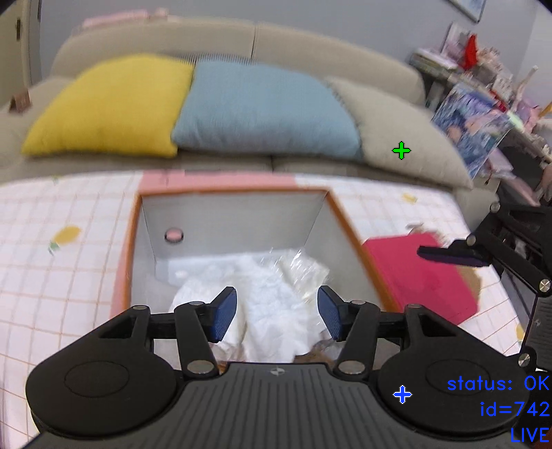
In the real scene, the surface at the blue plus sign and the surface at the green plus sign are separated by 62 centimeters, point to point.
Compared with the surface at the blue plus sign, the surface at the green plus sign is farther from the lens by 51 centimeters.
